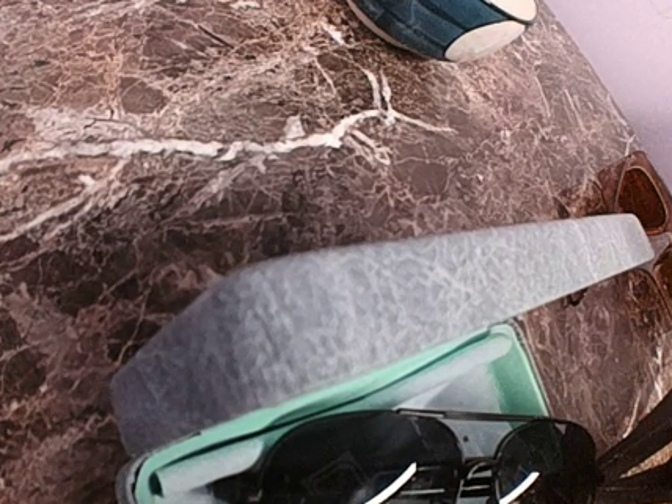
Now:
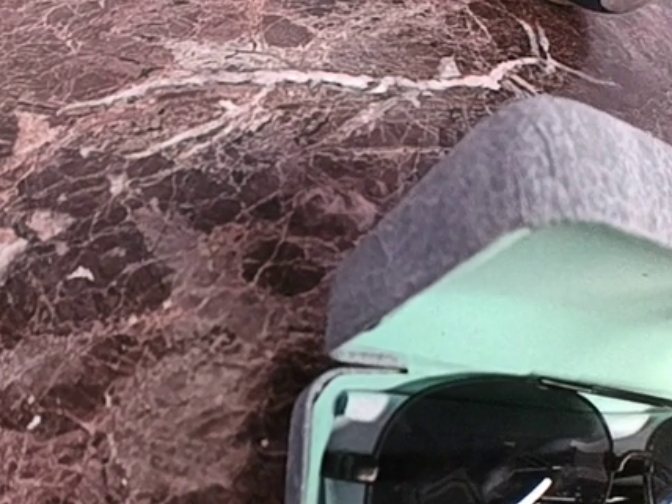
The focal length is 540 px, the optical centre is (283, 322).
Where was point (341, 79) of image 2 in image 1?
[193, 147]
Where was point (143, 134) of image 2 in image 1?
[8, 214]
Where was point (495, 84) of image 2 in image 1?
[337, 141]
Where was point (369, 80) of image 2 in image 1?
[219, 147]
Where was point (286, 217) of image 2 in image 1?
[144, 295]
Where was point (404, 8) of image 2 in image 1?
[255, 64]
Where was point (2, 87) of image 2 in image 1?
out of view
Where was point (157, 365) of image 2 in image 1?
[41, 446]
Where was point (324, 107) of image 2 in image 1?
[176, 178]
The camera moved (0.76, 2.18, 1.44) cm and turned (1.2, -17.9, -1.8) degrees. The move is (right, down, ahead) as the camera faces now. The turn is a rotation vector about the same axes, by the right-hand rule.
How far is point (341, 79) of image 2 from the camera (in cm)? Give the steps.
Same point in image 1: (193, 147)
Lens distortion: too large to triangulate
Estimated depth ~ 15.5 cm
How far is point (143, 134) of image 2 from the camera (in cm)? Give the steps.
Same point in image 1: (8, 214)
Lens distortion: too large to triangulate
Estimated depth ~ 13.3 cm
